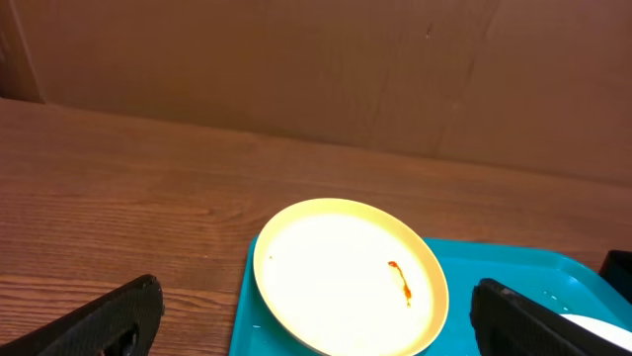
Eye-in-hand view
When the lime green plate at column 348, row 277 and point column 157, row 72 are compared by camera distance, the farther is point column 157, row 72.
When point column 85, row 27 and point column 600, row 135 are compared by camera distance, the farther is point column 600, row 135.
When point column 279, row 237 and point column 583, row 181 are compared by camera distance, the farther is point column 583, row 181.
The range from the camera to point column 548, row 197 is 23.4 inches.
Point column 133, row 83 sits 22.1 inches from the camera.
